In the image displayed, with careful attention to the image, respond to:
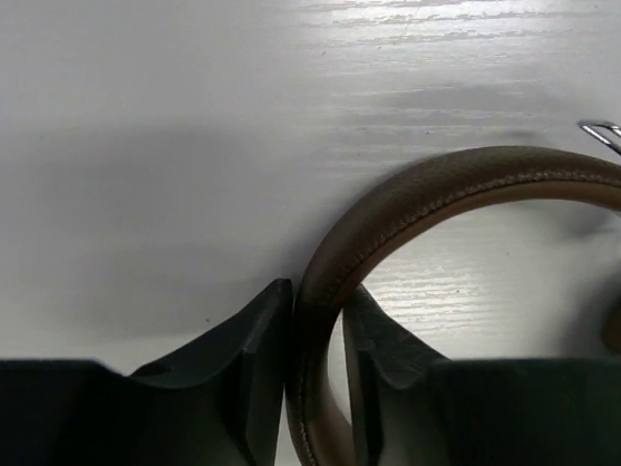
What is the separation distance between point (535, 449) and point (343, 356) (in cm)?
13.4

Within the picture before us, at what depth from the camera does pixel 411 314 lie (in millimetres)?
156

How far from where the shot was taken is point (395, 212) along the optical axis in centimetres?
11.7

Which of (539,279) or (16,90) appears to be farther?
(539,279)

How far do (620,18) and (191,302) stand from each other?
0.164m

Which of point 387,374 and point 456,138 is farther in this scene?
point 456,138

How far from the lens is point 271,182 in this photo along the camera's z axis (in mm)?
138

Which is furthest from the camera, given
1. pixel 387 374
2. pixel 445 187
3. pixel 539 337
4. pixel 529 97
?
pixel 539 337

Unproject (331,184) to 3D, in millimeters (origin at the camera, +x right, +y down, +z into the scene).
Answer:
(7, -15, 140)

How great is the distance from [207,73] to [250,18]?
19 mm

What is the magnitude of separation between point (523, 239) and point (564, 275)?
2.4 cm

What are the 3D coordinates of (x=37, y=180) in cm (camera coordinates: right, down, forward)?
(-8.1, -1.6, 13.3)

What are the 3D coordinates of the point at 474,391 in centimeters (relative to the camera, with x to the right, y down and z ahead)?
(1.2, 1.2, 3.2)

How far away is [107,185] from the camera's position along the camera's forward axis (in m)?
0.135

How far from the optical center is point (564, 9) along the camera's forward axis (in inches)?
5.08

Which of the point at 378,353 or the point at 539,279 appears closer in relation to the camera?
the point at 378,353

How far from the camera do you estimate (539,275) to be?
155mm

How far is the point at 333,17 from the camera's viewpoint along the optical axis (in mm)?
126

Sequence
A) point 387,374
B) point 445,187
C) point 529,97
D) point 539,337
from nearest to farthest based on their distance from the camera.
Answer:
point 387,374
point 445,187
point 529,97
point 539,337

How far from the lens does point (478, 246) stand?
150mm

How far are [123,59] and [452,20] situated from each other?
0.315 ft

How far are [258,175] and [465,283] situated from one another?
8.2 centimetres

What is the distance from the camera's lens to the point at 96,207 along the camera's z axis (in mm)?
137
